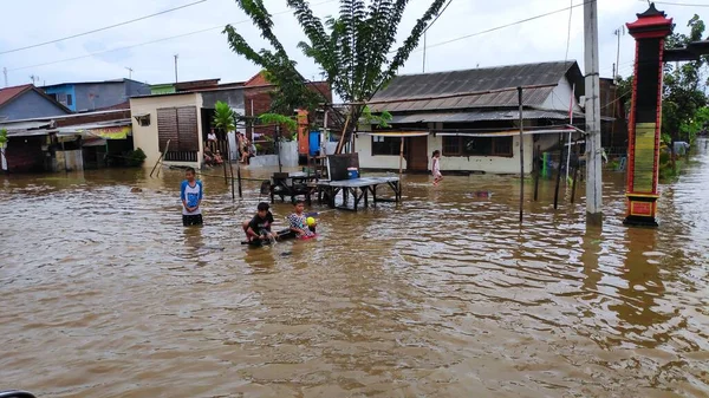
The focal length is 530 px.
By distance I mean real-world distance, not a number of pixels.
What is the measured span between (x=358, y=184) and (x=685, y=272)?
7.48 m

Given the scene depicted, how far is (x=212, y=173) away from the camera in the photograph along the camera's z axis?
25.9 m

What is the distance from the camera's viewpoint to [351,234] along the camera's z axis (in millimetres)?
10828

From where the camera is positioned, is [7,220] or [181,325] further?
[7,220]

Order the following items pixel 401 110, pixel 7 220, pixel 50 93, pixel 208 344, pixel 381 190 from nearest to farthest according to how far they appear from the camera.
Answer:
pixel 208 344
pixel 7 220
pixel 381 190
pixel 401 110
pixel 50 93

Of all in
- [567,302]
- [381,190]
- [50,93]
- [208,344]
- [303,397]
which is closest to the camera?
[303,397]

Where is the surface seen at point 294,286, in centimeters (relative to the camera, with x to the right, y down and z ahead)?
(-82, 120, 725)

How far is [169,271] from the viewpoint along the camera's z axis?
26.8 ft

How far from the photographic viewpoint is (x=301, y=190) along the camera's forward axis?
1516cm

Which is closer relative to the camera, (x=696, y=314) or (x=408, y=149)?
(x=696, y=314)

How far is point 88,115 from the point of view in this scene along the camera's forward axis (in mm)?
30281

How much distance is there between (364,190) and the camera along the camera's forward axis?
1404 centimetres

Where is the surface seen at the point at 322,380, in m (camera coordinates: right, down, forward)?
(-0.28, 1.56, 4.53)

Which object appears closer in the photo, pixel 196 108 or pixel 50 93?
pixel 196 108

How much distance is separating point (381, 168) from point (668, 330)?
2054cm

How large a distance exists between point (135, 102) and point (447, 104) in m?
18.6

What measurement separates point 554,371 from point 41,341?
16.7 ft

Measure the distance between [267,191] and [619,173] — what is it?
14.7 metres

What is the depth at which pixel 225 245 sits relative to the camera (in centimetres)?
991

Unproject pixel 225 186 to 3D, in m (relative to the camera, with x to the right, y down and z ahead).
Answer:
(-5.02, -0.50, 20.45)

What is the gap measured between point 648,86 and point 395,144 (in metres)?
15.5

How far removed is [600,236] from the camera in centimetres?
998

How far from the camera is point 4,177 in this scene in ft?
85.3
